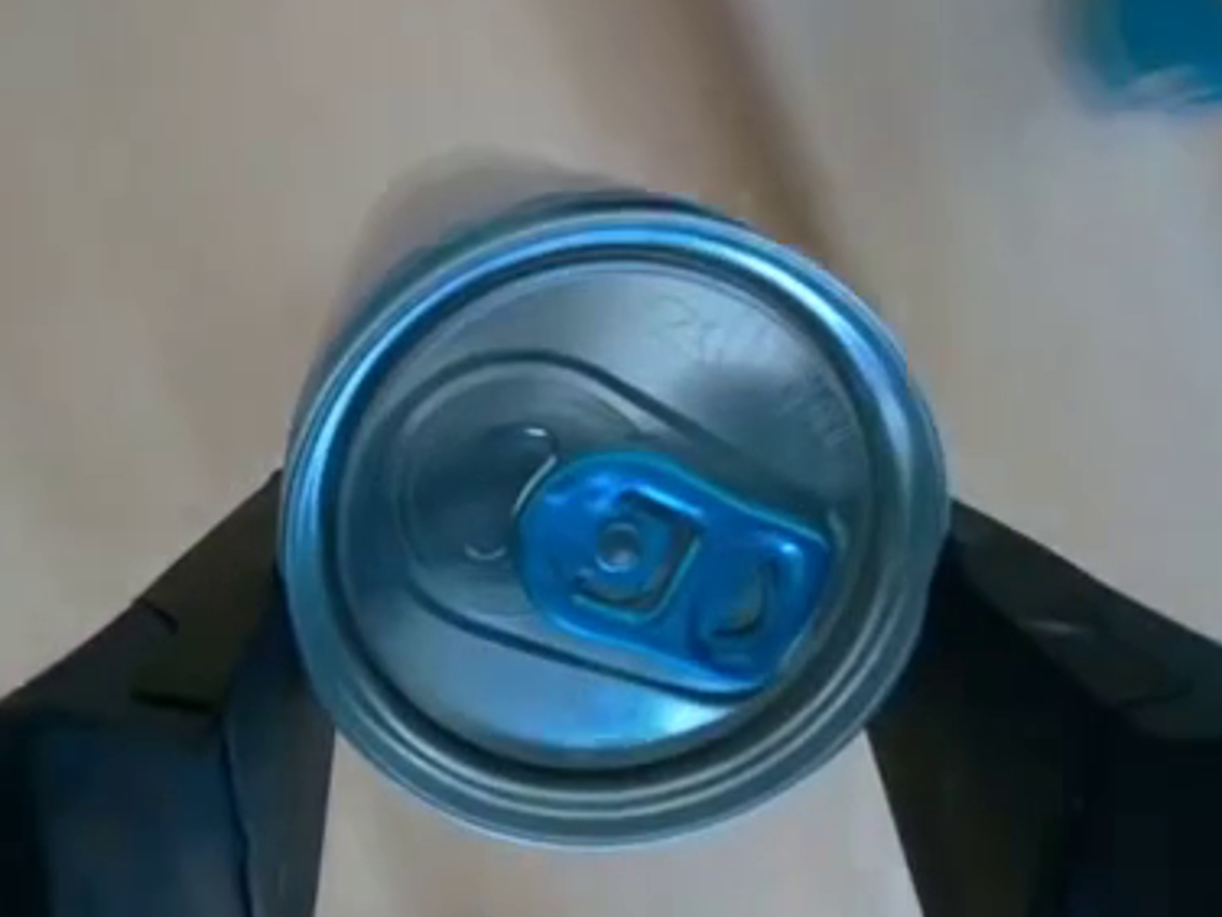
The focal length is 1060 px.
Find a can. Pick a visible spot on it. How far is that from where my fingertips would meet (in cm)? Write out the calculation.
Where the fingertips would meet: at (589, 537), depth ~ 10.9 cm
Can: at (615, 505), depth ~ 8.0 cm
Forward = object depth - fingertip depth = 8.0 - 10.9 = -2.9 cm
Right of the fingertips ~ -0.1 cm
Down from the fingertips ~ -0.7 cm
Straight-line distance = sqrt(forward**2 + right**2 + down**2) = sqrt((-2.9)**2 + (-0.1)**2 + (-0.7)**2) = 3.0 cm
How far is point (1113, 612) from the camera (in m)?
0.074
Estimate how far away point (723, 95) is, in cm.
30.4
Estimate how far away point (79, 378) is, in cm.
29.9
